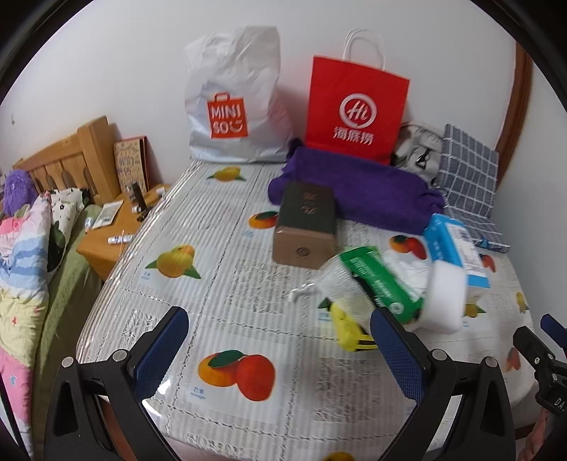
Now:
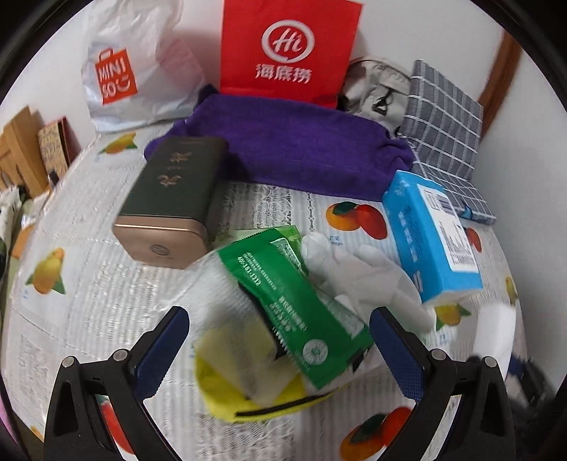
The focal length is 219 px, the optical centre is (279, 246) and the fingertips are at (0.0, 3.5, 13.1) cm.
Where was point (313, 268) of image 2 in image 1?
[390, 268]
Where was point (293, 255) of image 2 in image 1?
[380, 260]
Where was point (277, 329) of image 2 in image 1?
[375, 296]
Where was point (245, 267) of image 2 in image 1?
[356, 265]
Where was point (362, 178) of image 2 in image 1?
[410, 219]
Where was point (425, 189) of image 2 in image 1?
[450, 225]
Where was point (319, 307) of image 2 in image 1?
[397, 286]
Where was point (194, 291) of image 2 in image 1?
[330, 275]
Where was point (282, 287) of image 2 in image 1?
[377, 275]
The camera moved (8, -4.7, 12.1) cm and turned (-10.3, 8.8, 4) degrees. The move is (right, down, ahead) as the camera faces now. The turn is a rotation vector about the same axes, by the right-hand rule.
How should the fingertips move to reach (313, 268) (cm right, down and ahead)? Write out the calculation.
Same point in image 1: (390, 268)
Lens distortion: small
Without the rotation = (390, 268) rotated by (10.3, -8.8, -4) degrees = (350, 222)
Disparity in y = 222 - 268 = -46 px
Pixels from centre = 222 - 246 = -24 px
Depth = (focal length * move down - pixels from centre * move ahead) / disparity = (219 * (-4.7) - (-24) * 12.1) / (-46) = (-1029.3 - (-290.4)) / (-46) = -738.9 / (-46) = 16.1 cm
Right of the camera = (x - centre x) * depth / focal length = (313 - 279) * 16.1 / 219 = 2.5 cm
Down from the camera = (y - centre y) * depth / focal length = (268 - 246) * 16.1 / 219 = 1.6 cm
Offset = (right, down, depth) - fingertips = (2.5, 1.6, 16.1) - (0.0, 3.5, 13.1) = (2.5, -1.9, 3.0) cm
Between the fingers? no
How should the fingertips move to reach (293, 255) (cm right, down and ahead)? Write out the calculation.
Same point in image 1: (380, 260)
Lens distortion: too large to triangulate
Depth by eye: about 16.6 cm
Right of the camera = (x - centre x) * depth / focal length = (293 - 279) * 16.6 / 219 = 1.1 cm
Down from the camera = (y - centre y) * depth / focal length = (255 - 246) * 16.6 / 219 = 0.7 cm
Offset = (right, down, depth) - fingertips = (1.1, 0.7, 16.6) - (0.0, 3.5, 13.1) = (1.1, -2.8, 3.5) cm
Between the fingers? no
